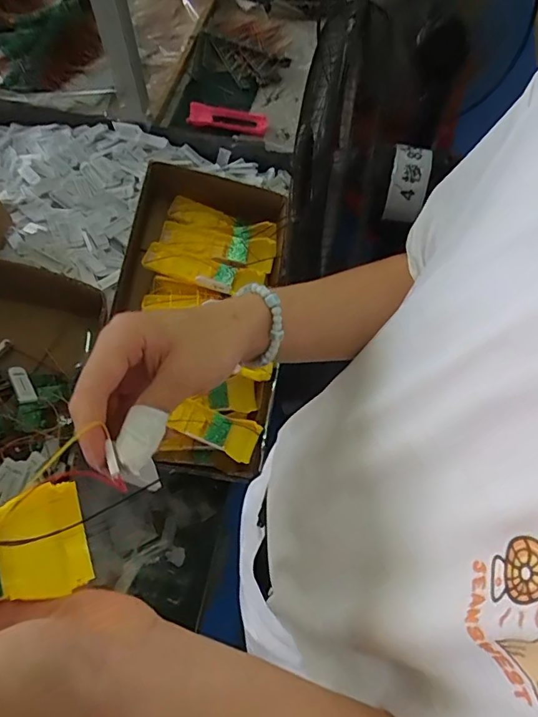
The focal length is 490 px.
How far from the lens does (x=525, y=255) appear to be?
0.23 metres

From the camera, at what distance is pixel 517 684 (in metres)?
0.19

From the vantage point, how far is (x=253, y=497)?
0.50m

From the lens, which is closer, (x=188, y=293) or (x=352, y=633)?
(x=352, y=633)

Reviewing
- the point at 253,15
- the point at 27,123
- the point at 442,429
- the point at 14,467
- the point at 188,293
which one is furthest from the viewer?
the point at 253,15

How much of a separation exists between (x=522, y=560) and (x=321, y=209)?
60.3 cm

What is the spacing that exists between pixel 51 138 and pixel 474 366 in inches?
36.40

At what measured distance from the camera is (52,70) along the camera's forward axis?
1020 millimetres

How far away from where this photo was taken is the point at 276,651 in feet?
1.53

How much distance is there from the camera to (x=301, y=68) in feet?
3.82

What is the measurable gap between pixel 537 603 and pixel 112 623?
171mm

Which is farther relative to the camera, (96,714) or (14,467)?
(14,467)

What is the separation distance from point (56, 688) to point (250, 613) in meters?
0.35

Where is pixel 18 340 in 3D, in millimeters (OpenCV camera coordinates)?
(-352, -26, 689)

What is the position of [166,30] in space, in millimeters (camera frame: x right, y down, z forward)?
(-255, -816, 1218)

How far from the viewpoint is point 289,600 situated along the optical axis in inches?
14.40

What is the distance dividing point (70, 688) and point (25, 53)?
115.6 centimetres

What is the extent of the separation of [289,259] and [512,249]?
1.574ft

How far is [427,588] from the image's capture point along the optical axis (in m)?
0.24

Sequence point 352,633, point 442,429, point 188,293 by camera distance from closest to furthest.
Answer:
point 442,429
point 352,633
point 188,293

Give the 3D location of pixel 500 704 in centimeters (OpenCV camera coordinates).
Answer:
(9.2, 13.8, 19.6)

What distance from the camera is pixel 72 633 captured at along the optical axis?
0.20m

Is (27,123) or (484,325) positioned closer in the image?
(484,325)
